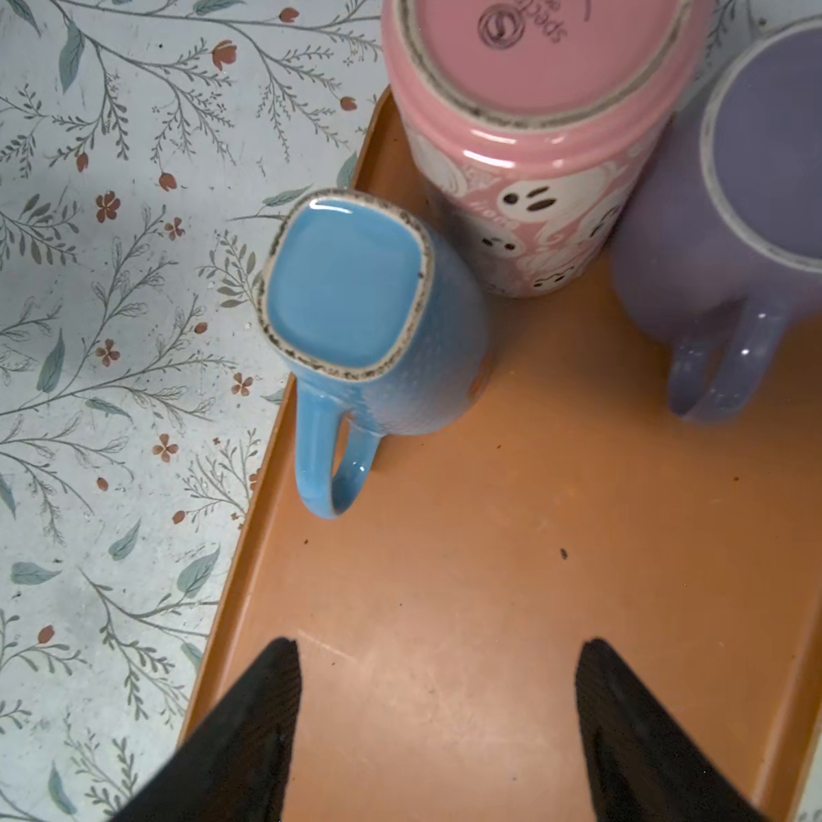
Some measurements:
From the wrist camera view, how far is the pink mug at pixel (538, 90) from the fingertips? Round it.
Approximately 13 cm.

What move do the gripper fingers need, in their own frame, to reach the purple mug at pixel (807, 175)? Round it.
The fingertips need to go 11 cm to the right, 8 cm up and 9 cm forward.

